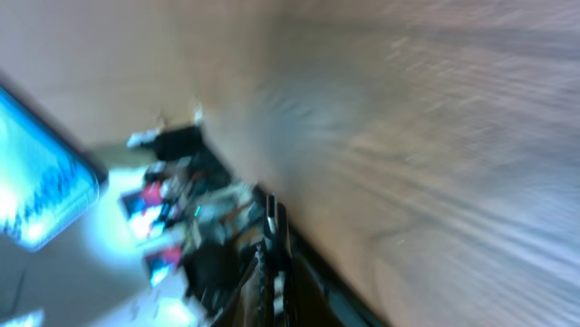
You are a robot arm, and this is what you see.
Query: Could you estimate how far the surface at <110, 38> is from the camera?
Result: about 70.5 centimetres
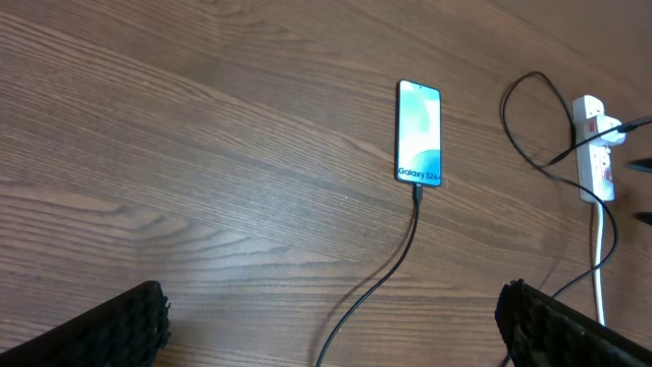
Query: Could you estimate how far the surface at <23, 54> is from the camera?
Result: about 33.3 centimetres
